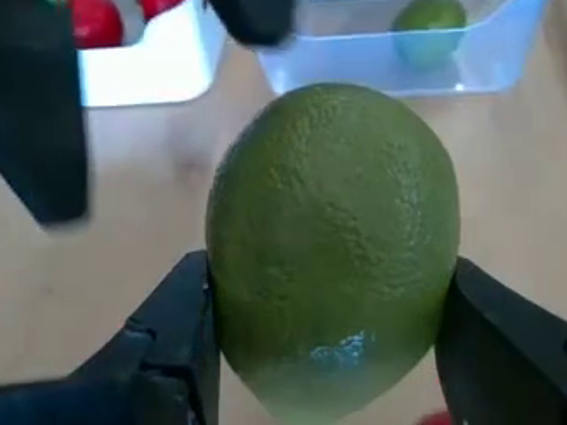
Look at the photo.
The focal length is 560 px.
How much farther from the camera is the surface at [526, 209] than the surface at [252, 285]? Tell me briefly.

The gap is 23.3 cm.

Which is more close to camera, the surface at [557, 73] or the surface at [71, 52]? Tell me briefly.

The surface at [71, 52] is closer to the camera.

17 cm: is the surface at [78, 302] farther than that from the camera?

Yes.

